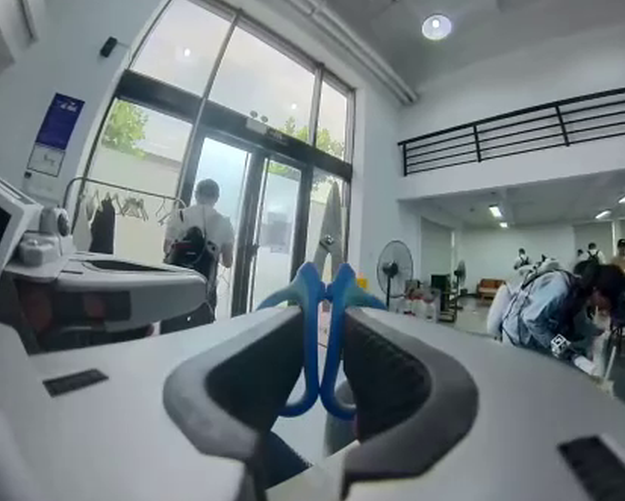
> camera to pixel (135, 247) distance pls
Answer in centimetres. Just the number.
186
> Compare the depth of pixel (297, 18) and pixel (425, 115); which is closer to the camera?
pixel (297, 18)
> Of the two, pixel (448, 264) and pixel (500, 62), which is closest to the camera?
pixel (500, 62)
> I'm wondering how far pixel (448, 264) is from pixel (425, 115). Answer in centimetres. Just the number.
419
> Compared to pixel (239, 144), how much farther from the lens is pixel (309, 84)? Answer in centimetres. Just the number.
60
